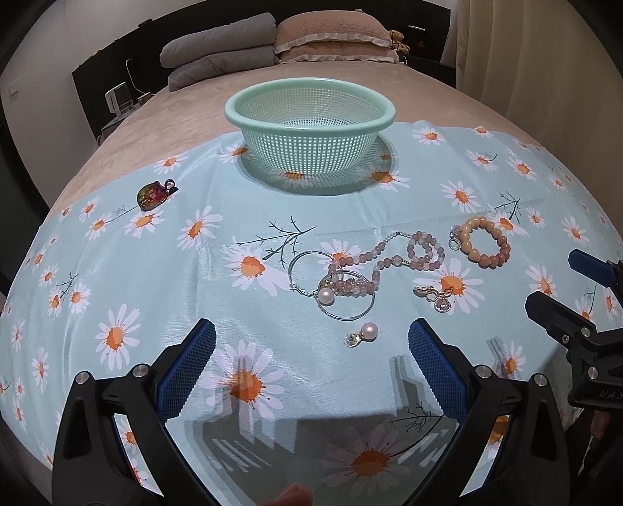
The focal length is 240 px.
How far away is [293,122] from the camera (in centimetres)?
34.3

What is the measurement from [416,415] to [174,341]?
0.179m

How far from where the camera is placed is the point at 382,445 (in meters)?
0.110

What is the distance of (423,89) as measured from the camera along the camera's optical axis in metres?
0.567

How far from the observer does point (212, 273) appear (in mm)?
191

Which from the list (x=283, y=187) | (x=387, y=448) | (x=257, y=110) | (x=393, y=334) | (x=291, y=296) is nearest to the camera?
(x=387, y=448)

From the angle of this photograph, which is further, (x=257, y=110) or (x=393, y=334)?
(x=257, y=110)

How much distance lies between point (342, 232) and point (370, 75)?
0.790 m

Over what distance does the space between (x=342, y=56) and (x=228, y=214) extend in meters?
1.295

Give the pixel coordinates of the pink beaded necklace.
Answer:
(389, 261)

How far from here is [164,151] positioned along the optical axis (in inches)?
13.97

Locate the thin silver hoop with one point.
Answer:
(319,296)

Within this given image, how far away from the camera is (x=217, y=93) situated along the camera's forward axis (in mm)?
596

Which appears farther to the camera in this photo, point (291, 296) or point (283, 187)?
point (283, 187)

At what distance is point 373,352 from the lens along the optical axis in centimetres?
15.0

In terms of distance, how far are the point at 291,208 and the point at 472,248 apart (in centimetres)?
19.0

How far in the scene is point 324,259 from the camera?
201mm

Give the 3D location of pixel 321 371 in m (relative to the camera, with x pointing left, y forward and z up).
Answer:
(-0.007, 0.143, -0.077)

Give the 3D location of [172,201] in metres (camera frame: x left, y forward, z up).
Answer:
(0.176, 0.264, 0.067)
